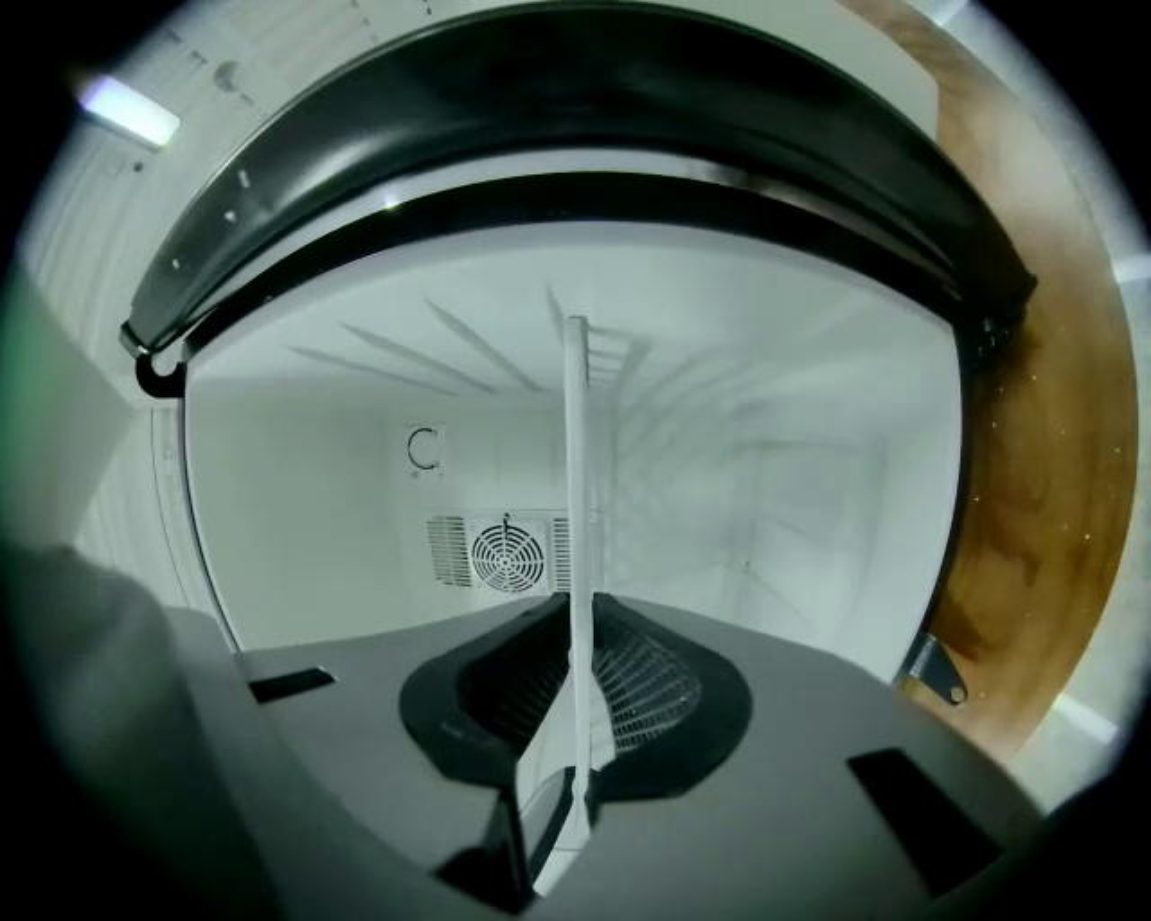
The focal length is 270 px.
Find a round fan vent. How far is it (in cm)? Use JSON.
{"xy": [506, 554], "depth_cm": 27.6}
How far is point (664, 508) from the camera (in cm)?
26.6
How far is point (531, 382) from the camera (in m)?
0.183
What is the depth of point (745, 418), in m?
0.243
